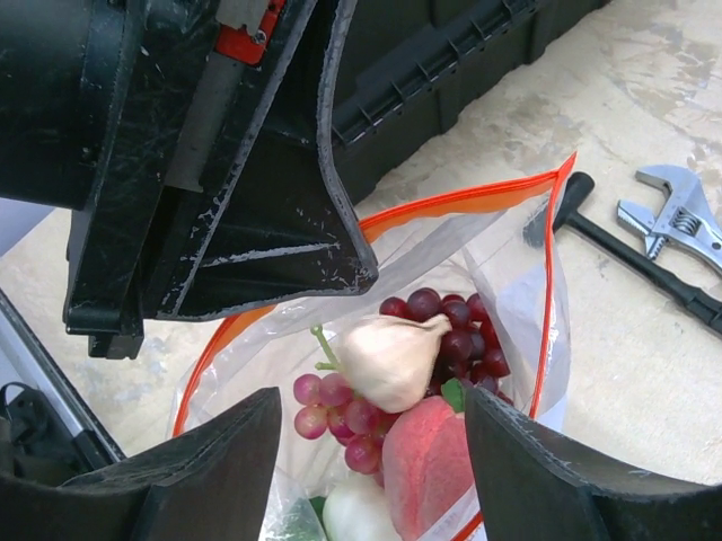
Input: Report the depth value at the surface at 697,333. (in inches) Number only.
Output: 13.8
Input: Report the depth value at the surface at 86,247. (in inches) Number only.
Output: 3.8
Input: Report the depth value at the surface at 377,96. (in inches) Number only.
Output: 13.9
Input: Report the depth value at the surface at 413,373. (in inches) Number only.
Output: 9.1
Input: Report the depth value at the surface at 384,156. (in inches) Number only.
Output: 16.6
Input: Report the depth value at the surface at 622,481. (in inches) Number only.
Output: 2.7
